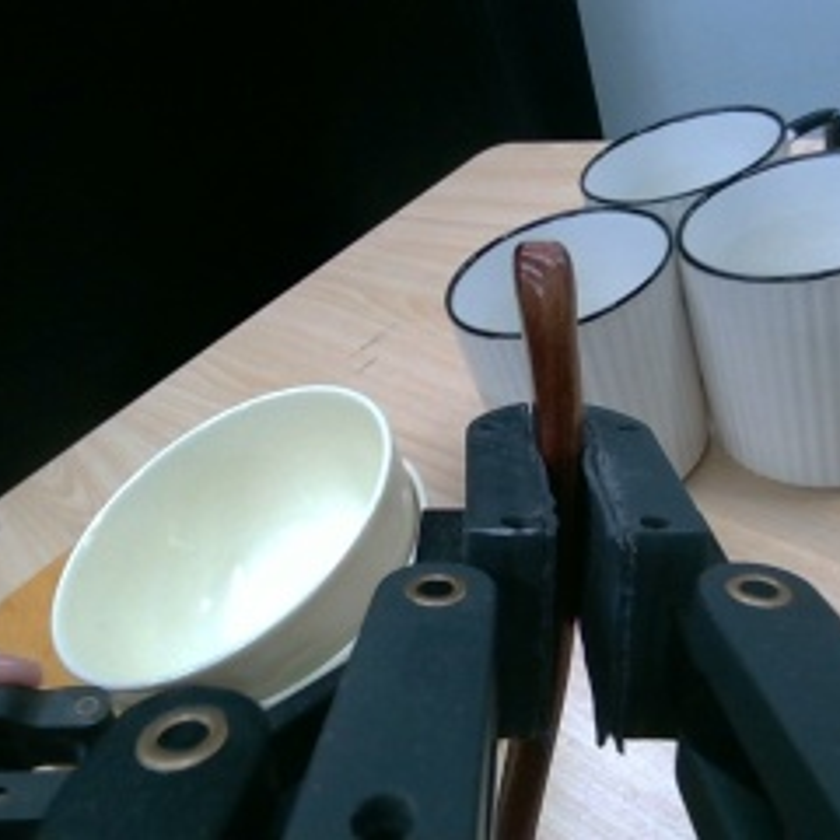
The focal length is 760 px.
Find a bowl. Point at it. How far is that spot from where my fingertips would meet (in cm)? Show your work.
Where the fingertips would meet: pixel (547, 464), depth ≈ 11.2 cm
Bowl: pixel (239, 551), depth ≈ 29.2 cm
Ahead = object depth - fingertip depth = 29.2 - 11.2 = 18.0 cm
Right of the fingertips ≈ -10.4 cm
Down from the fingertips ≈ 4.4 cm
Total distance = √(ahead² + right² + down²) = √(18.0² + (-10.4)² + 4.4²) = 21.2 cm
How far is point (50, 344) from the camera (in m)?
1.213
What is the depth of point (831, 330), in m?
0.231
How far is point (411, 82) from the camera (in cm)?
156.9
